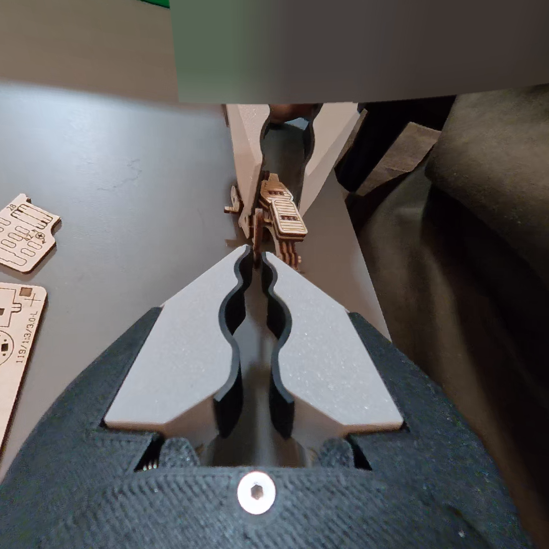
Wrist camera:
[request] How far away does point (453, 429) sit from the point where this was shot? Use cm.
[reply] 6.4 centimeters
[request] At what distance from the camera does point (512, 317) appear? Use cm.
[reply] 18.1 centimeters
[request] Determine whether point (357, 320) is positioned farther from the camera than point (254, 285). Write 1 for yes and 0 for no.
[reply] 0
[request] Work out how far point (468, 198) is from the camera's viewpoint. Use cm.
[reply] 18.5 centimeters
[request] What's the camera depth reading for point (11, 97)? Use cm.
[reply] 18.0 centimeters
